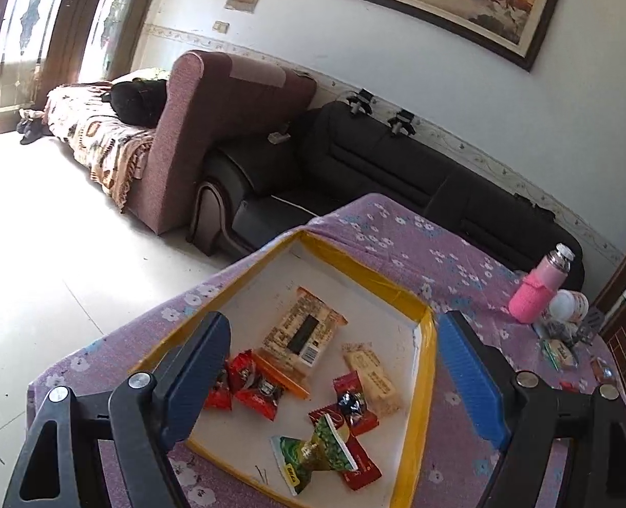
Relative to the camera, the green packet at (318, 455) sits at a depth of 20 cm.
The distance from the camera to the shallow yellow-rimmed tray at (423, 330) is 39 cm.
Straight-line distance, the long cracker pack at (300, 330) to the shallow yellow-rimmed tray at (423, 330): 18 cm.
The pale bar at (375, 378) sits 31 cm from the camera.
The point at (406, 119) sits 157 cm from the camera.
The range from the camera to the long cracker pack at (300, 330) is 31 cm.
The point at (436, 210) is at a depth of 150 cm.
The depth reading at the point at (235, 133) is 141 cm.
